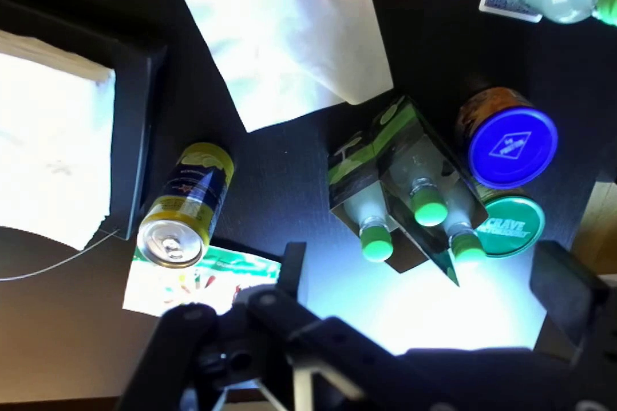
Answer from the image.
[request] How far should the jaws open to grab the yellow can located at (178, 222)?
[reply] ~5.3 cm
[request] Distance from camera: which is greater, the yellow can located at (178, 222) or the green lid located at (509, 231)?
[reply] the green lid
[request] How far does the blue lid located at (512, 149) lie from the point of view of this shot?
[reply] ~40.9 cm
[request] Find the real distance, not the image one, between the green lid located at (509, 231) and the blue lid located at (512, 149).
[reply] ~10.6 cm
